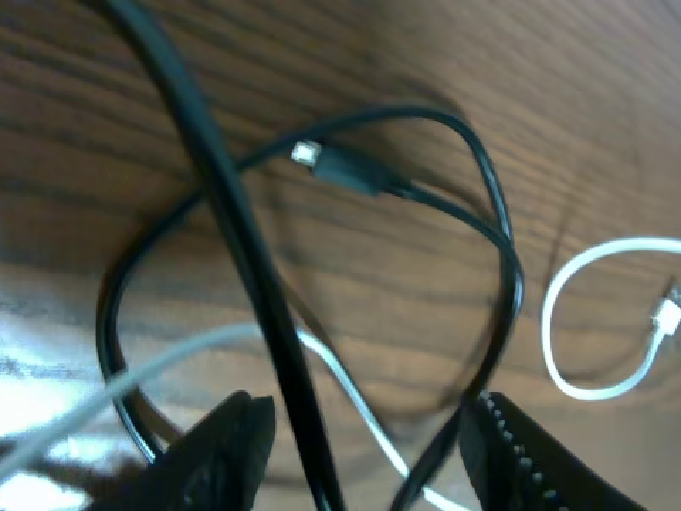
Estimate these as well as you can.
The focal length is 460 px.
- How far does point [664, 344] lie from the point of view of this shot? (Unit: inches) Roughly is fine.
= 11
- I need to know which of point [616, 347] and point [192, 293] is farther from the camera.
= point [616, 347]
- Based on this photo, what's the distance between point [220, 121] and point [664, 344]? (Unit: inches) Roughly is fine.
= 11
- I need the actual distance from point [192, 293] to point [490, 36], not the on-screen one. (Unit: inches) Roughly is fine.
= 5
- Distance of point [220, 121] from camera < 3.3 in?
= nope
